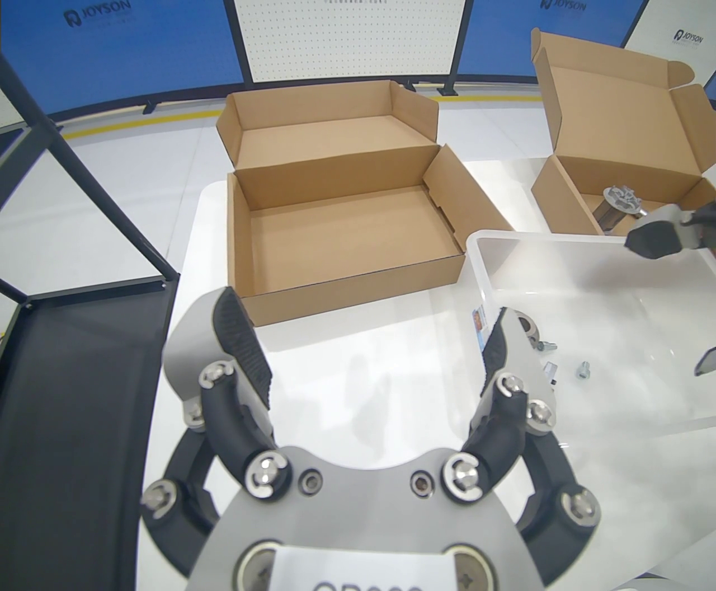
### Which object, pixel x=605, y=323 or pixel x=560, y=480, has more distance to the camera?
pixel x=605, y=323

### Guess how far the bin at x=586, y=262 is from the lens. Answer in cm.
31.0

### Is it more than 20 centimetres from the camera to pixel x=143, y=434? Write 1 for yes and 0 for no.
1

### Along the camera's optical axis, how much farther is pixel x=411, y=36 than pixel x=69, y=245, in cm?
45.2

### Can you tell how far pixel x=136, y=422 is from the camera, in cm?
33.6

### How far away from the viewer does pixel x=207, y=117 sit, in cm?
176.5

